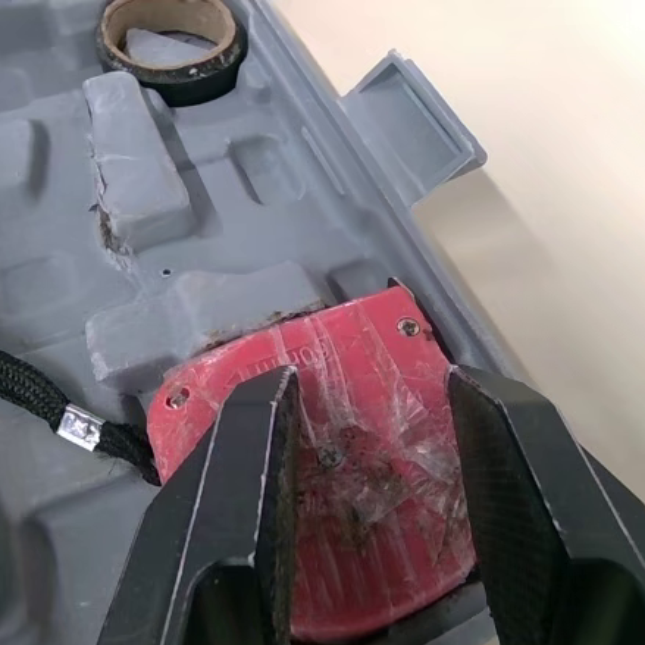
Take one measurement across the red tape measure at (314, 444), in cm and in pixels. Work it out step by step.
Physical size ≈ 5.5 cm
Edges: (266, 328), (390, 625)
Size in the image = √((390 - 266)² + (625 - 328)²) = 322 px
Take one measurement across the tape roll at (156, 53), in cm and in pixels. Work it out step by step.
Physical size ≈ 4.0 cm
Edges: (99, 53), (246, 53)
Size in the image = 246 - 99 = 147 px
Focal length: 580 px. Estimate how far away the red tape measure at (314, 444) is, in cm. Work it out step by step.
Distance from the camera = focal length × physical size / size in the image = 580 × 5.5 / 322 = 9.9 cm
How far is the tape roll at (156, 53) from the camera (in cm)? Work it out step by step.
Distance from the camera = focal length × physical size / size in the image = 580 × 4.0 / 147 = 15.8 cm
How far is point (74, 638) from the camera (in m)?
0.096
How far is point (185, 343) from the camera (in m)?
0.112
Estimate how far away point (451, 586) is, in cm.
9.1
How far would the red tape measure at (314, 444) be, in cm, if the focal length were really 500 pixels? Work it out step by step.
Distance from the camera = focal length × physical size / size in the image = 500 × 5.5 / 322 = 8.5 cm
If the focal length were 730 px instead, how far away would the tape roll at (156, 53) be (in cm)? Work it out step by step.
Distance from the camera = focal length × physical size / size in the image = 730 × 4.0 / 147 = 19.9 cm
